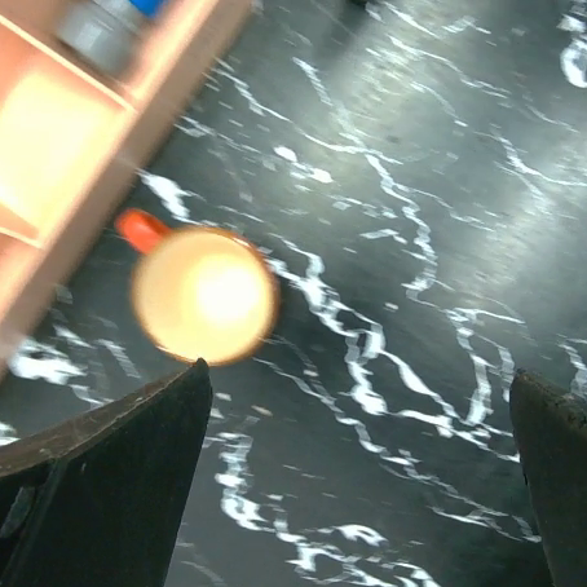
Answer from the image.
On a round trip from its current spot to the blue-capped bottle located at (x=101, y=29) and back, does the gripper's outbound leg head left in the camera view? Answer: Yes.
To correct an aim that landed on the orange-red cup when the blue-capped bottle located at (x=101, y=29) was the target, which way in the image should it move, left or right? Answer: Left.
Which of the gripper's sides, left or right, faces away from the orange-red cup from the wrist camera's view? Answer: Right.
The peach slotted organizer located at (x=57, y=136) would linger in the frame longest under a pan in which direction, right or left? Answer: Left.
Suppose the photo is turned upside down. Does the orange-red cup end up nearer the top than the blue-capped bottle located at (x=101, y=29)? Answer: Yes.
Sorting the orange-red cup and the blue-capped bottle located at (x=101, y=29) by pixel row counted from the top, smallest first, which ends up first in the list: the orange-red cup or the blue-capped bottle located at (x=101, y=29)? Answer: The blue-capped bottle.
